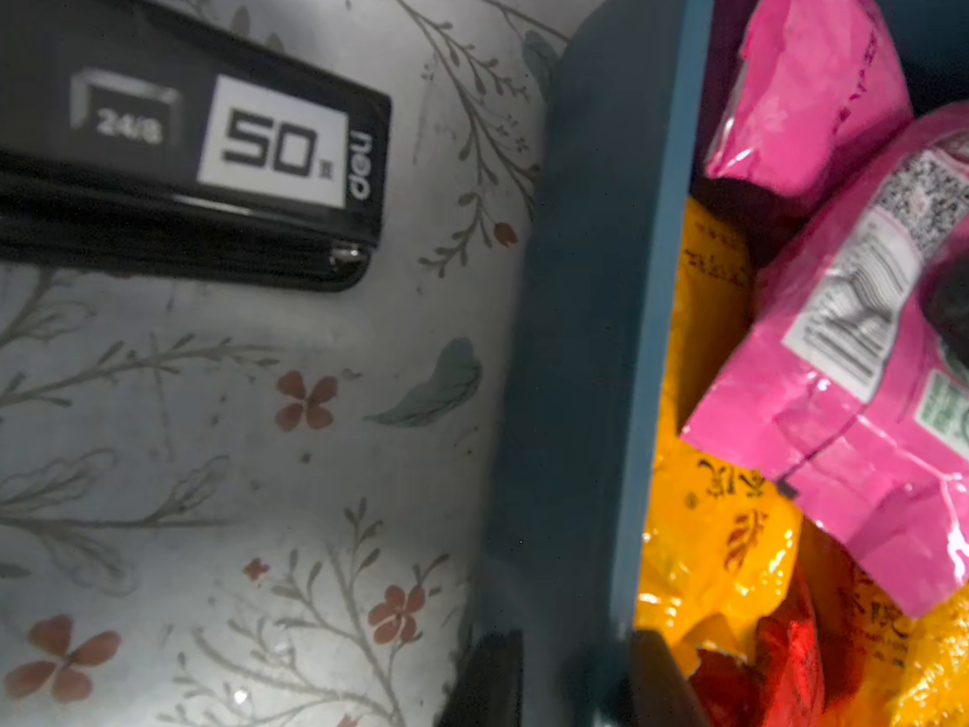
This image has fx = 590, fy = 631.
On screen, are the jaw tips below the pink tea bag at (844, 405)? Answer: yes
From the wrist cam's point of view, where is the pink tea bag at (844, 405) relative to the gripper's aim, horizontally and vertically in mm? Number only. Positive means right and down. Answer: (+51, -29)
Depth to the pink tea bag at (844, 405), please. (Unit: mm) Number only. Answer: 106
